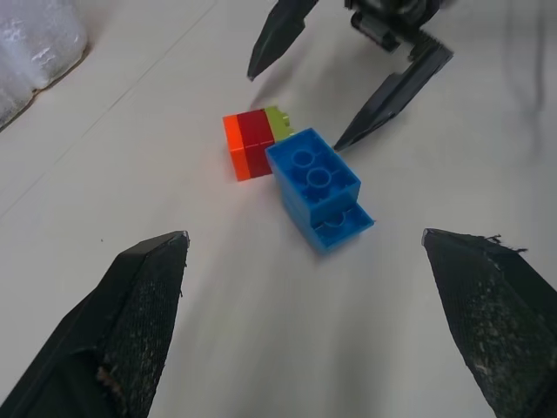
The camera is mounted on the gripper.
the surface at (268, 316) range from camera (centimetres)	18
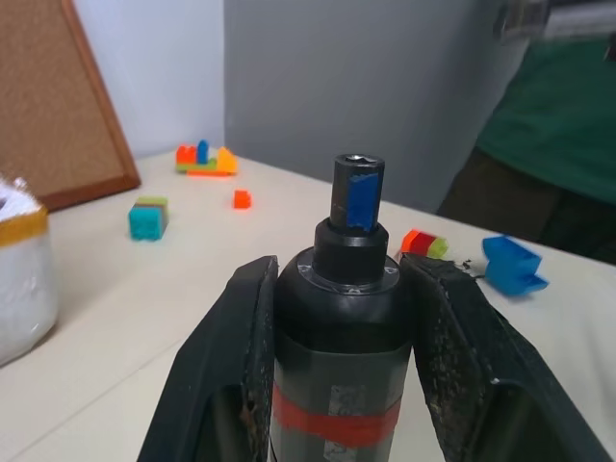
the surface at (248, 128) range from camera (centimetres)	82
